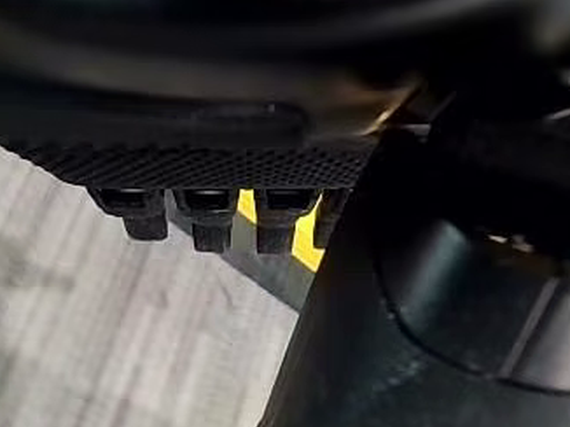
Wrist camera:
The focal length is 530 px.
[request] So which is further, the surface at <334, 247> or the surface at <196, 210>? Use a full sentence.
[reply] Between the surface at <334, 247> and the surface at <196, 210>, the object deeper in the scene is the surface at <196, 210>.
[request] From this vantage point, how far off is the surface at <301, 69> (centimeters)? Use a full sentence.
[reply] The distance between the lens and the surface at <301, 69> is 5.8 centimeters.
[request] For this image, determine the depth of the surface at <7, 308>. Report lengths in centimeters. Use a full sentence.
[reply] The surface at <7, 308> is at a depth of 52.1 centimeters.
[request] What is the distance between the camera and the surface at <527, 261> (centimeters)? Use a full sentence.
[reply] From where the picture was taken, the surface at <527, 261> is about 6.2 centimeters away.
